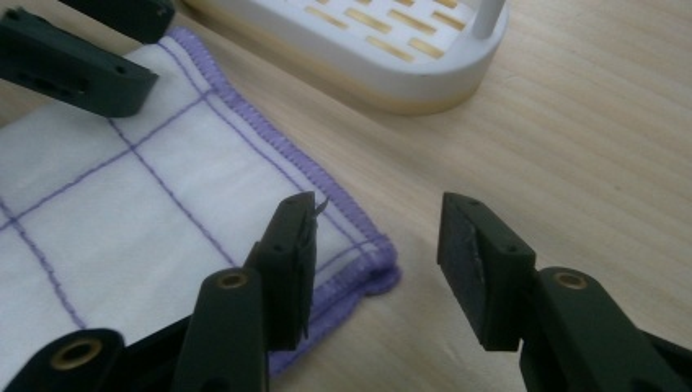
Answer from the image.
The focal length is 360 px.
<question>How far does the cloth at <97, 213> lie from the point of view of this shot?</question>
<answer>Around 13.5 cm</answer>
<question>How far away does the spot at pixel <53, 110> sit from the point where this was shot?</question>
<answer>Around 15.1 cm</answer>
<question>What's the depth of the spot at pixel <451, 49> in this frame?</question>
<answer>Around 12.5 cm</answer>
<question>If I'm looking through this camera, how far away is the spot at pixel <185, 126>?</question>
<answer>Around 14.7 cm</answer>
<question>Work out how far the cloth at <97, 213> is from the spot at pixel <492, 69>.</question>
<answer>Around 17.1 cm</answer>
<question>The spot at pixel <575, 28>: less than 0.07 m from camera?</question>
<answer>No</answer>
